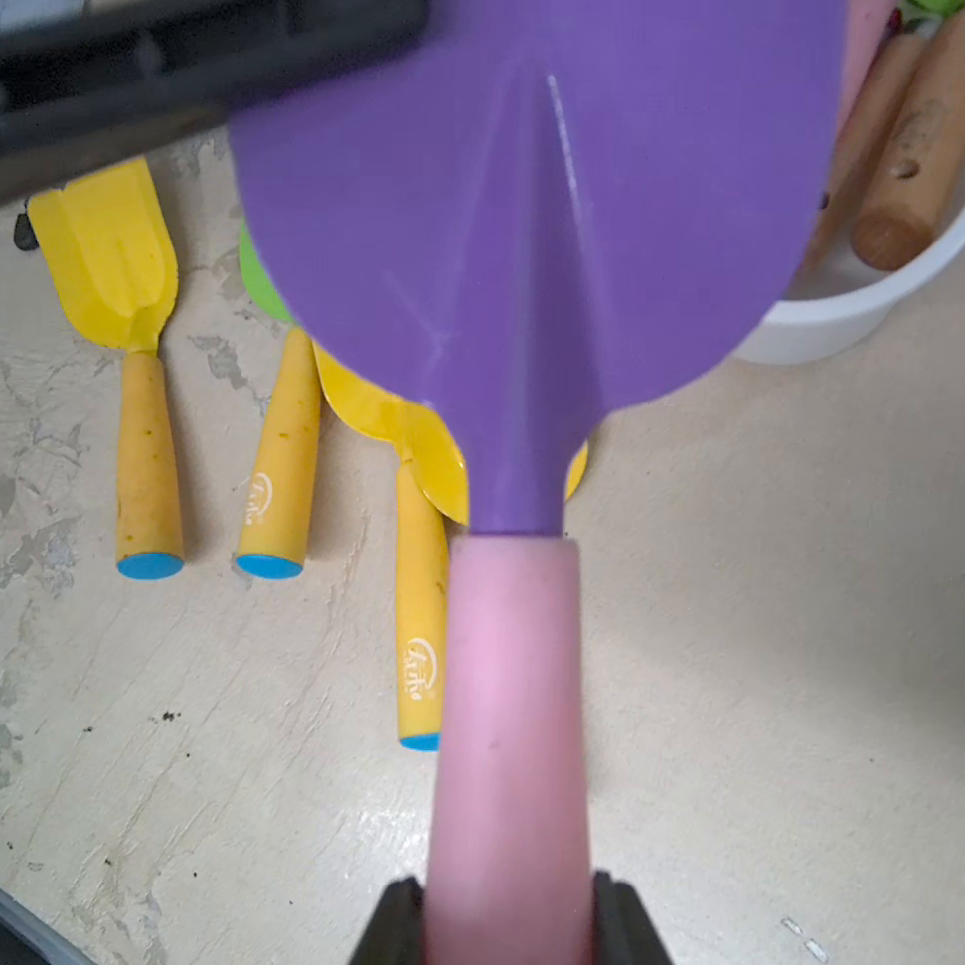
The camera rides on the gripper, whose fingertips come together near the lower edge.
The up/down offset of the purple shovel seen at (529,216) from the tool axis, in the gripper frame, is 8 cm up.
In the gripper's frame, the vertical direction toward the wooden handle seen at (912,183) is up.
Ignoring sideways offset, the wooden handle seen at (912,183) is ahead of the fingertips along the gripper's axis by 15 cm.
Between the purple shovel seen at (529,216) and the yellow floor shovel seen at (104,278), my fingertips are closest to the purple shovel.
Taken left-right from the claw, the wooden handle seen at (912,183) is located 11 cm to the right.
